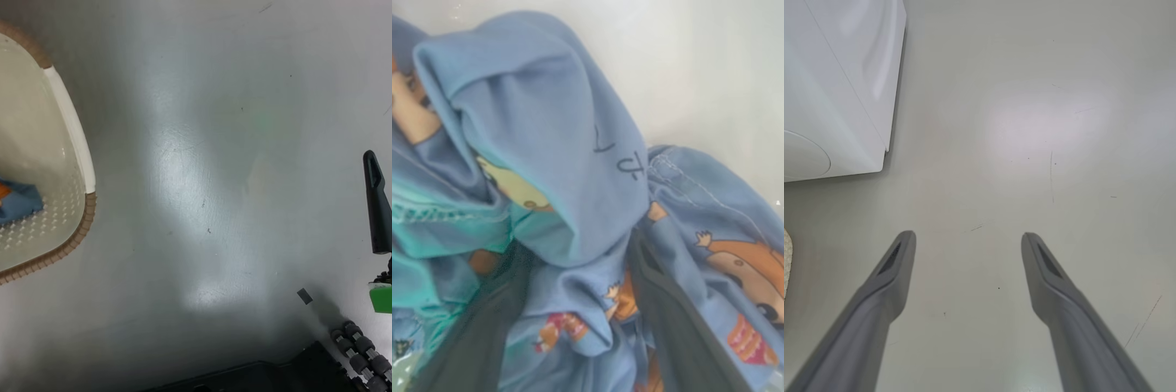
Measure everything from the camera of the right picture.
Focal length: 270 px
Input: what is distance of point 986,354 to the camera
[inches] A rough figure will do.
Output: 10
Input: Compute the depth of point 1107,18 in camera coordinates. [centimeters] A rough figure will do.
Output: 47
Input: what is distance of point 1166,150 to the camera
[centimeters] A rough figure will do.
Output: 34
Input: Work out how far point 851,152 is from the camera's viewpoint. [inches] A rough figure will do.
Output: 12
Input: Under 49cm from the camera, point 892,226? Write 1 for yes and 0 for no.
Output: 1
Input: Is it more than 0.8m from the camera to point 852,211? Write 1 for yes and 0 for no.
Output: 0
